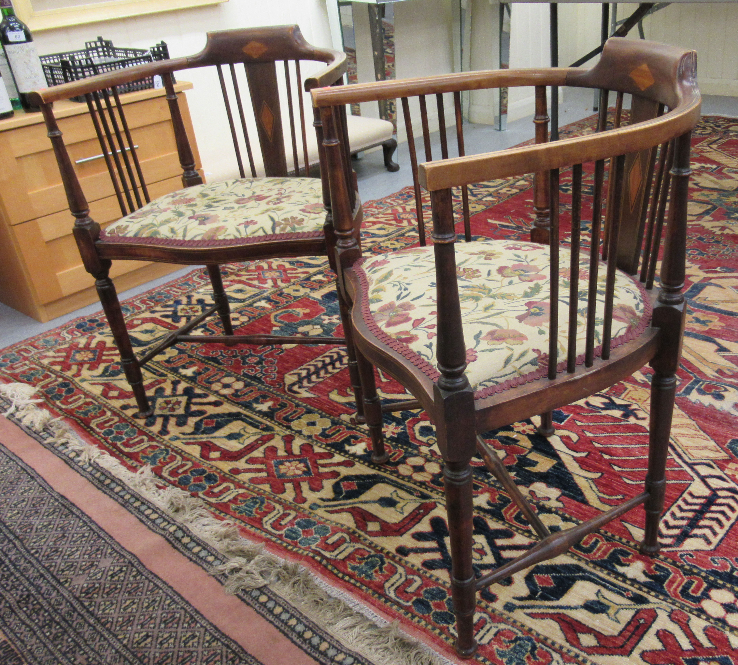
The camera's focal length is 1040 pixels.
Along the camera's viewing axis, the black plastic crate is 269 centimeters out.
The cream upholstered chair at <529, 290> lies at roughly 148 centimeters from the camera.
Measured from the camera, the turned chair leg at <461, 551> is 142 centimeters away.
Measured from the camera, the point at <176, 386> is 222 centimeters away.
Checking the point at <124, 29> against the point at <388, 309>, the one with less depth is the point at <388, 309>.
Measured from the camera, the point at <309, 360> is 228 centimeters away.
